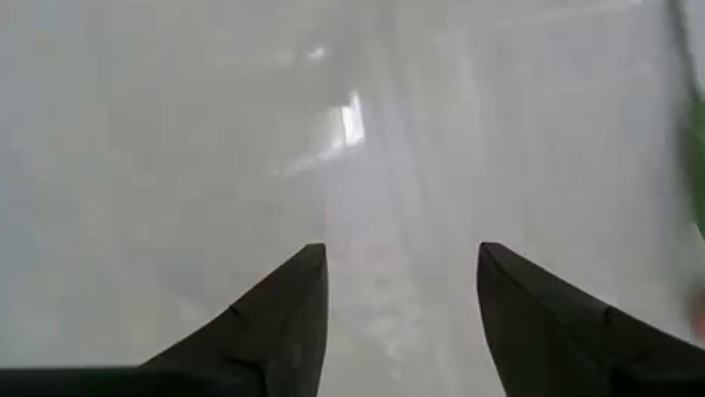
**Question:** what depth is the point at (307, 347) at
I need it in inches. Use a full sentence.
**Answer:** The point at (307, 347) has a depth from the camera of 3.3 in.

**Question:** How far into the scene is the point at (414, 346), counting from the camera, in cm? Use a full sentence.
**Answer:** Along the camera's viewing axis, the point at (414, 346) is 23.4 cm out.

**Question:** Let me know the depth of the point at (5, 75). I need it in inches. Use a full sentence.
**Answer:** The point at (5, 75) appears at a camera distance of 6.8 in.

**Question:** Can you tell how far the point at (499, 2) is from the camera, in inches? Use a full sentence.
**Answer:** The estimated depth of the point at (499, 2) from the camera is 9.2 in.

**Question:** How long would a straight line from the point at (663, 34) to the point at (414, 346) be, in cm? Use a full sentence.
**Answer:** The distance separating the point at (663, 34) and the point at (414, 346) is roughly 22.1 cm.

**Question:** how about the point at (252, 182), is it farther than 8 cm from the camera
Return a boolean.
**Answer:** True

